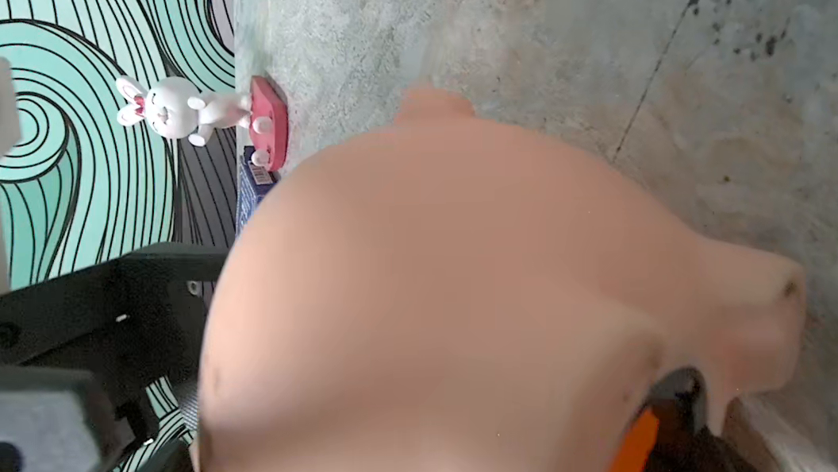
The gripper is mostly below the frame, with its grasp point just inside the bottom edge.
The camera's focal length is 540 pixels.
My fingers vs the white bunny toy at (162,108): how far apart, left to right in mm? Roughly is fine. Tell me briefly. -> Looks like 202 millimeters left.
Work out how far the white bunny toy at (162,108) is from the camera's viewpoint. Measure in mm. Roughly is fine. Tell me briefly. -> Approximately 394 millimeters.
